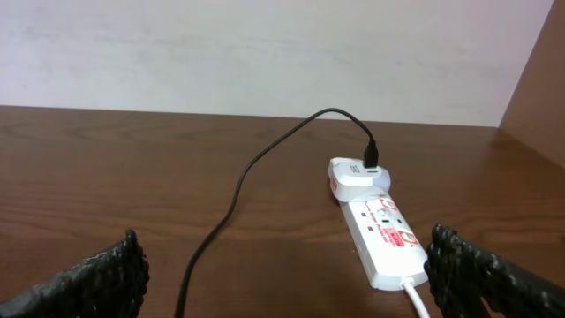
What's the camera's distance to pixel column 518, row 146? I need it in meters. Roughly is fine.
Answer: 0.58 m
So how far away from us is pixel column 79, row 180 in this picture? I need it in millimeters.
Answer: 388 mm
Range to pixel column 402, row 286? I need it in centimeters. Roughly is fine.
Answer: 27 cm
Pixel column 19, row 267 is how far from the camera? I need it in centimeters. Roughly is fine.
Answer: 27 cm
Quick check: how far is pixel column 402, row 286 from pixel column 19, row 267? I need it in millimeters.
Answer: 363 mm
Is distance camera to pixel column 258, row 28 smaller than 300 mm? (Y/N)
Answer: N
